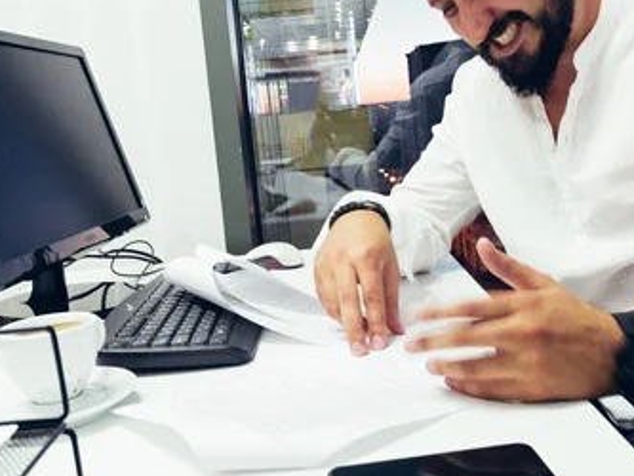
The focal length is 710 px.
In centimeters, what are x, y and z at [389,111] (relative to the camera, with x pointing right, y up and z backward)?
(20, 36, -199)

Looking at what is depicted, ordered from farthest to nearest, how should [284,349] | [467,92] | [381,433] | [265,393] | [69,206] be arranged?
[467,92] > [69,206] > [284,349] > [265,393] > [381,433]

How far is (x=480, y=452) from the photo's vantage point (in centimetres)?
54

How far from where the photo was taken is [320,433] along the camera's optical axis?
23.7 inches

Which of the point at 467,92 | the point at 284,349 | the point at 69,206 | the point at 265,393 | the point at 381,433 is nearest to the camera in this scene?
the point at 381,433

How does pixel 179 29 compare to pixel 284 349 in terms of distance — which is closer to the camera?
pixel 284 349

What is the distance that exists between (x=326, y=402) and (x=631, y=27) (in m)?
0.80

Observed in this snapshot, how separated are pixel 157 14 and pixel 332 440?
1445 mm

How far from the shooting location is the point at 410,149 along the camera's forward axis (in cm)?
201

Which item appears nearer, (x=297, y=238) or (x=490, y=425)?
(x=490, y=425)

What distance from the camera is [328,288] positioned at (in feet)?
3.23

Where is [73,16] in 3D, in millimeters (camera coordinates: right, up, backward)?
(-599, 547, -1757)

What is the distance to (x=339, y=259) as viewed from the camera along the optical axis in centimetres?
100

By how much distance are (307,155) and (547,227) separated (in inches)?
37.3

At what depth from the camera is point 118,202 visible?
4.22 ft

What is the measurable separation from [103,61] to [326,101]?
60cm

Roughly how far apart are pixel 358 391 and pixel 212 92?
4.09ft

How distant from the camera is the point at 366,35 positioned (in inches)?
77.6

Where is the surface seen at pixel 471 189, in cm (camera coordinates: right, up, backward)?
(31, 10, -142)

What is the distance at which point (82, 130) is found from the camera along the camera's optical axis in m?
1.23

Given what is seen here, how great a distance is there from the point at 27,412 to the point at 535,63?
0.93 meters

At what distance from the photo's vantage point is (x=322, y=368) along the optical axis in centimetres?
79

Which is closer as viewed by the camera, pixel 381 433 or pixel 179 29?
pixel 381 433
